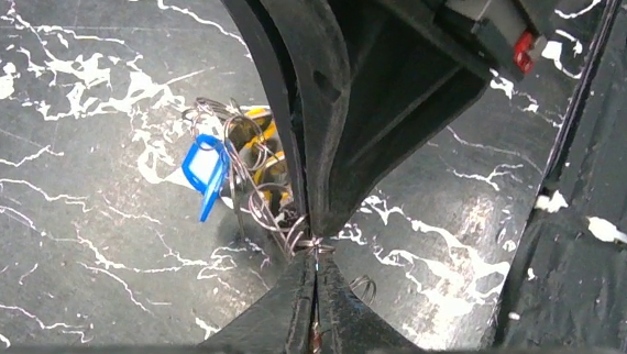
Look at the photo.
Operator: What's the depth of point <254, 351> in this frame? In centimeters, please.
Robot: About 7.3 centimeters from the camera.
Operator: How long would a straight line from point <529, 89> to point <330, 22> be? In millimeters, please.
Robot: About 246 millimeters, straight-line.
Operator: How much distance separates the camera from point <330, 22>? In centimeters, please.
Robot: I'd estimate 9.0 centimeters.
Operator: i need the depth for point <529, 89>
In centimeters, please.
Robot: About 29.6 centimeters from the camera.
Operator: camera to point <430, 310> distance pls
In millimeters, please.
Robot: About 248 millimeters.
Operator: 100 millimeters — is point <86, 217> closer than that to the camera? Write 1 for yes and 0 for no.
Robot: 0
